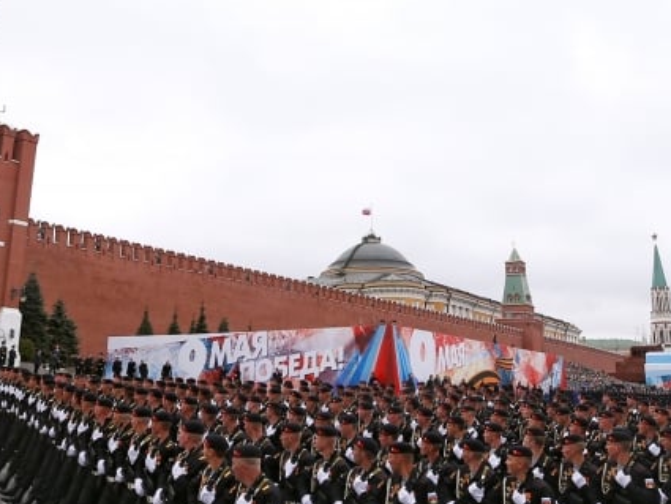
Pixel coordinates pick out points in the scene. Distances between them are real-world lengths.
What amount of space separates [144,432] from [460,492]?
2926mm

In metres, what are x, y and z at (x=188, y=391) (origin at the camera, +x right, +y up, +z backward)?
(-2.14, -1.99, -11.45)

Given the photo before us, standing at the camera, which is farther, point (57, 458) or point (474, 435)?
point (57, 458)

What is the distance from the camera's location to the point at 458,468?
702 centimetres

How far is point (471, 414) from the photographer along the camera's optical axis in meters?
12.9

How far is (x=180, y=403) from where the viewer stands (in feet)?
35.8

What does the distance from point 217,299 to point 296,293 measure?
17.6 ft

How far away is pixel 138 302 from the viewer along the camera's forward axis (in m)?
36.3

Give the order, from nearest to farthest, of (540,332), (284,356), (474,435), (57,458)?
1. (474,435)
2. (57,458)
3. (284,356)
4. (540,332)

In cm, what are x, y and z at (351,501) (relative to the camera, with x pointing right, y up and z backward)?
(12, -202, -657)

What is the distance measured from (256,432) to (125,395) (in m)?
2.03

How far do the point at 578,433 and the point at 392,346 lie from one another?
64.1 ft

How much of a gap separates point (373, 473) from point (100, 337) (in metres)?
30.7

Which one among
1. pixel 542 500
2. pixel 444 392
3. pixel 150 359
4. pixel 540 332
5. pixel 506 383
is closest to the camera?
pixel 542 500

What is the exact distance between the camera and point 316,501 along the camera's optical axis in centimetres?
694

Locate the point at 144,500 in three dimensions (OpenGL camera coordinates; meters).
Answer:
(-1.62, -2.07, -6.74)

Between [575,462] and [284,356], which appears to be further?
[284,356]

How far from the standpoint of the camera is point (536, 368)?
37.2m

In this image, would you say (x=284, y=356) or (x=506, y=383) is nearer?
(x=284, y=356)

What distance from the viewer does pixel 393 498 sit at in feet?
20.9

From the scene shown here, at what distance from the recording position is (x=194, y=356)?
865 inches

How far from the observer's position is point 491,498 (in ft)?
21.9

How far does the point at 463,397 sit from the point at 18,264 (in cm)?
2358
